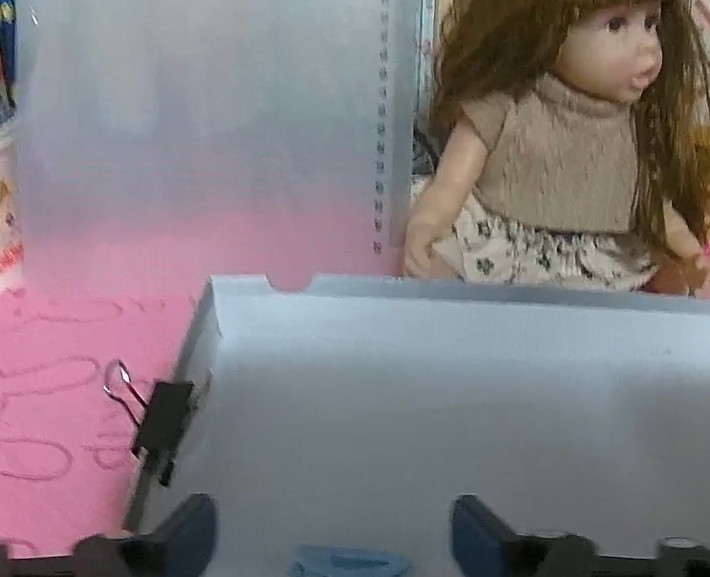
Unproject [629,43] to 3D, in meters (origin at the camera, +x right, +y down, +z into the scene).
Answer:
(0.134, -0.124, 0.255)

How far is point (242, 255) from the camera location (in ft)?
1.05

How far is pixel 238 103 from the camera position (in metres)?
0.30

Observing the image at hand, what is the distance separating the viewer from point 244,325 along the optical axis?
0.27 meters

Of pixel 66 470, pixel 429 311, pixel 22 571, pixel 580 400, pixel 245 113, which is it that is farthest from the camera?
pixel 245 113

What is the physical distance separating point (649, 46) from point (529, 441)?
0.661 feet

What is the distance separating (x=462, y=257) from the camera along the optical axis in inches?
12.97

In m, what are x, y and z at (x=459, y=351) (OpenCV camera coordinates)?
(0.049, 0.029, 0.273)

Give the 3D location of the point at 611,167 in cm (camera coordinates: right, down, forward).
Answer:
(14.1, -7.0, 30.5)

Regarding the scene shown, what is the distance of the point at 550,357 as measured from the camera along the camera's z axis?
274 mm

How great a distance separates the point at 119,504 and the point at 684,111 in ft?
1.13

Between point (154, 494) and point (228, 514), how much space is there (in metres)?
0.03

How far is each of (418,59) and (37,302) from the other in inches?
9.84

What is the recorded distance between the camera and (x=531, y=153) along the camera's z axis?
1.014 feet

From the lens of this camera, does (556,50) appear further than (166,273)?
No

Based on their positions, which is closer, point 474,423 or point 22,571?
point 22,571

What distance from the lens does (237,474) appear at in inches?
8.22

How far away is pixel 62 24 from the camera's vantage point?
283 millimetres

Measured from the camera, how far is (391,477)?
0.21 metres

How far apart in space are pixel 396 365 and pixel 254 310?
0.07 metres

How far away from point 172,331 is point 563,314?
192 millimetres

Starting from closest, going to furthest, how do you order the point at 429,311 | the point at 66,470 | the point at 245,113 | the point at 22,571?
the point at 22,571
the point at 66,470
the point at 429,311
the point at 245,113
